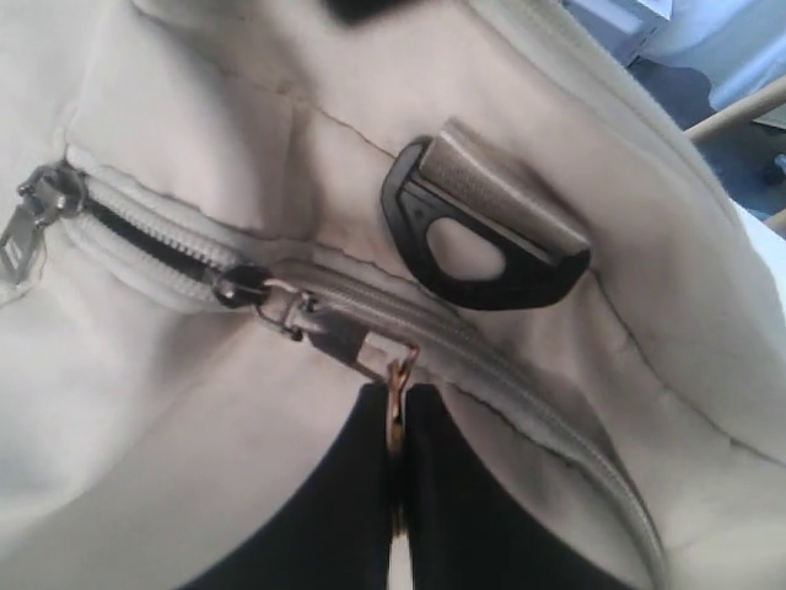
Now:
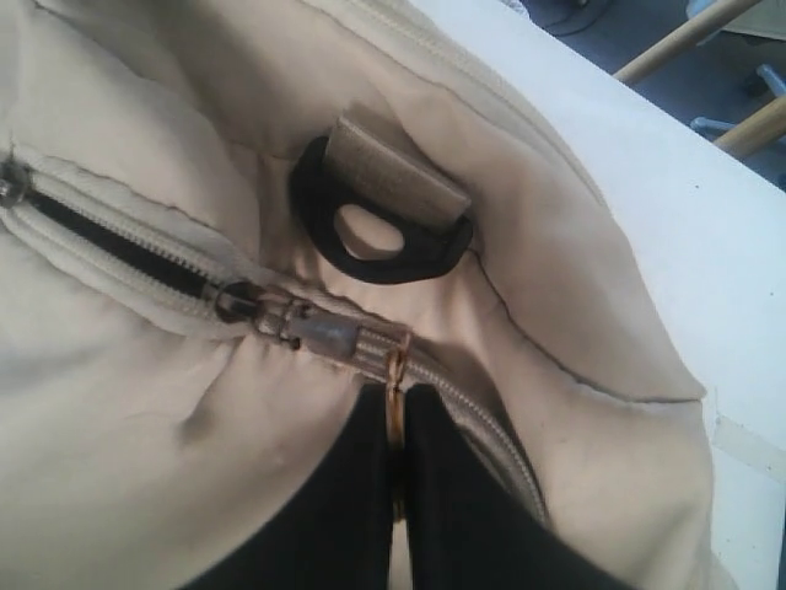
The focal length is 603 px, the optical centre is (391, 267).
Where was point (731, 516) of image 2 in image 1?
out of view
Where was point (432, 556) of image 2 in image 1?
on the gripper
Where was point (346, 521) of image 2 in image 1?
on the gripper
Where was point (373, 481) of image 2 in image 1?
on the gripper
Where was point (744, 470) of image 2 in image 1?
out of view
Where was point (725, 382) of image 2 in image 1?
out of view
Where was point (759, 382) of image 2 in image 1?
out of view
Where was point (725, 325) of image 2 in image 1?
out of view
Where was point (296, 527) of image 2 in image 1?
on the gripper
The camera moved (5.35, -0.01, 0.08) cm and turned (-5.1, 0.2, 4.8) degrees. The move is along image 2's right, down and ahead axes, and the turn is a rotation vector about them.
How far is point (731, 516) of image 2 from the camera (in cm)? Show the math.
Same point in image 1: out of view, so can't triangulate
Depth ≈ 34.8 cm
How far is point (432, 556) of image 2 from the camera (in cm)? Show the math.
Same point in image 1: it moves with the camera, so can't triangulate
Depth ≈ 6.7 cm
